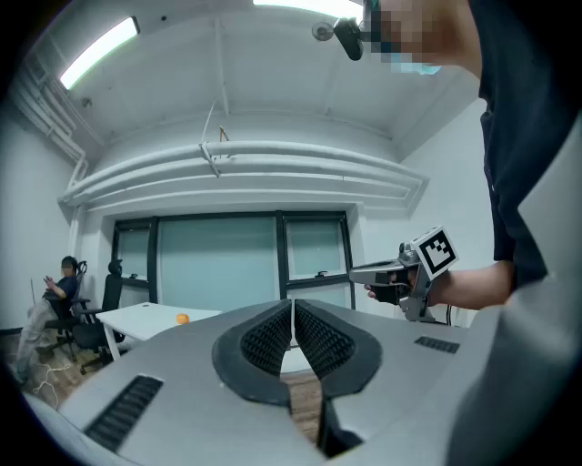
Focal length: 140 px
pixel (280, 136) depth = 5.1 feet.
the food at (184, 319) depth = 2.4 feet.
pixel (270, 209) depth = 5.4 feet.
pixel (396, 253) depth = 5.4 feet.
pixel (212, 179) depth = 4.2 feet.
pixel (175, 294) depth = 4.4 feet.
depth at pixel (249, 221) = 5.5 feet.
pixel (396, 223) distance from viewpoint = 5.7 feet.
